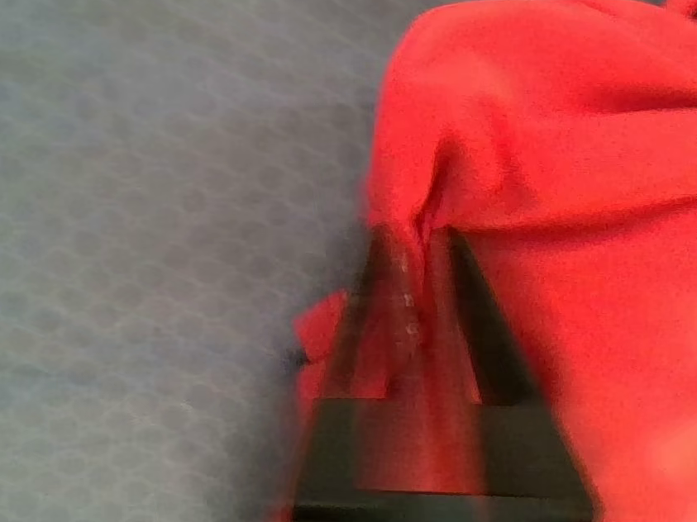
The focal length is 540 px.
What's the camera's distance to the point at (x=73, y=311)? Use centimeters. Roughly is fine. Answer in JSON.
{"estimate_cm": 13}
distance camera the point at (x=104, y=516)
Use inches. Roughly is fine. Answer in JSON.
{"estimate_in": 5}
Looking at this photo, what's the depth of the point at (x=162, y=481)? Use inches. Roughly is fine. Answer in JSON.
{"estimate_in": 5}
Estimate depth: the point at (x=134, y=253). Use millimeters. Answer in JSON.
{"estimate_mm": 131}
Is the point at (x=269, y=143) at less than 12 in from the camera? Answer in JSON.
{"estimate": true}
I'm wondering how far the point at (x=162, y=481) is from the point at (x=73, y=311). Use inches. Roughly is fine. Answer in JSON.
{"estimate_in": 2}
